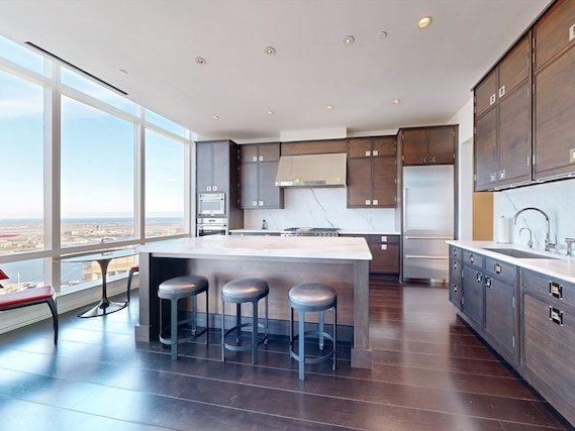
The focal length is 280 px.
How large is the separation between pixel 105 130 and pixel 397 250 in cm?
501

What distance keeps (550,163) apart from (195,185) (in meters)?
5.27

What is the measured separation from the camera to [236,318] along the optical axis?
2.72 meters

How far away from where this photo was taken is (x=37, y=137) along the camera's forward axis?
3197 mm

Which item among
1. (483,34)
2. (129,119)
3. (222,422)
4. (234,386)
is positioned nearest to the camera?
(222,422)

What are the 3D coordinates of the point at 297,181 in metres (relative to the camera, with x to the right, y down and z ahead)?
(0.19, -0.64, 5.18)

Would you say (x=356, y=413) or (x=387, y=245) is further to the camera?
(x=387, y=245)

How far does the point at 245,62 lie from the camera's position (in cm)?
301

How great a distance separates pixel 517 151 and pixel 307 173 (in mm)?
3175

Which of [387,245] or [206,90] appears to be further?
[387,245]

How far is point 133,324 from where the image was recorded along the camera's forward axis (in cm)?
311

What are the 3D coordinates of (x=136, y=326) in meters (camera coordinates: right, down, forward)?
(-1.49, 1.10, 2.73)

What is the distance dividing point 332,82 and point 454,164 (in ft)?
8.32

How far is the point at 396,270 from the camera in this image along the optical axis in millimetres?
4874

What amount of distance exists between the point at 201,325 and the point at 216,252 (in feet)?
3.35

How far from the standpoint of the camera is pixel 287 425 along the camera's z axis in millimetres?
1711

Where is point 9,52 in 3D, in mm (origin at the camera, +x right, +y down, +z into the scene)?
(-2925, -1713, 2903)

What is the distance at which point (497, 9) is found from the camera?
2.27 metres

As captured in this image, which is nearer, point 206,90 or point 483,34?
point 483,34

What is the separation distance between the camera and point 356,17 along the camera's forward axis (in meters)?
2.36

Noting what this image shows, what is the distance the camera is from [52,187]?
129 inches

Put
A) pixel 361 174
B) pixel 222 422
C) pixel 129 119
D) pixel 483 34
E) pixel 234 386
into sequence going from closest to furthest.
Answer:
pixel 222 422 → pixel 234 386 → pixel 483 34 → pixel 129 119 → pixel 361 174

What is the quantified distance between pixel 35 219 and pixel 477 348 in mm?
4835
